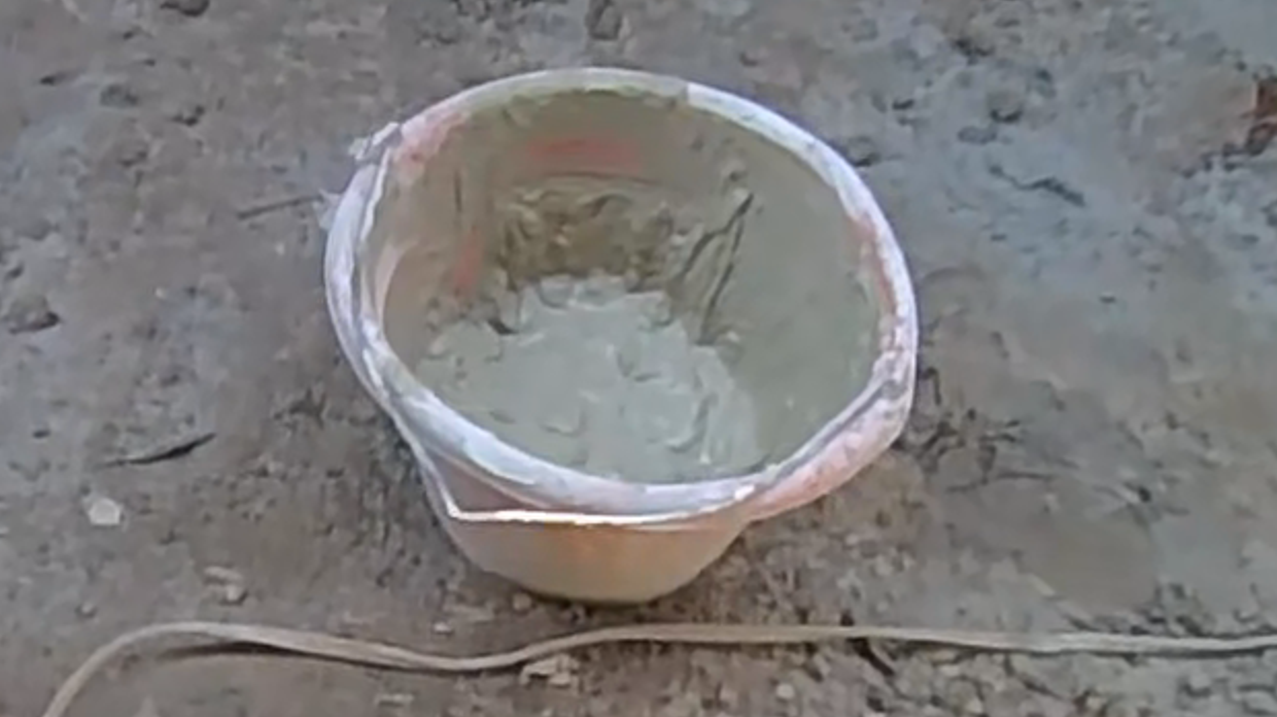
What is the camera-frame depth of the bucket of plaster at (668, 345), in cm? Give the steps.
Edges: (332, 327), (919, 327)
Physical size across the line of sight ~ 26.6 cm
Size in pixels = 919 - 332 = 587 px
Focal length ~ 1470 px
Depth = focal length * physical size / size in pixels = 1470 * 26.6 / 587 = 66.6 cm
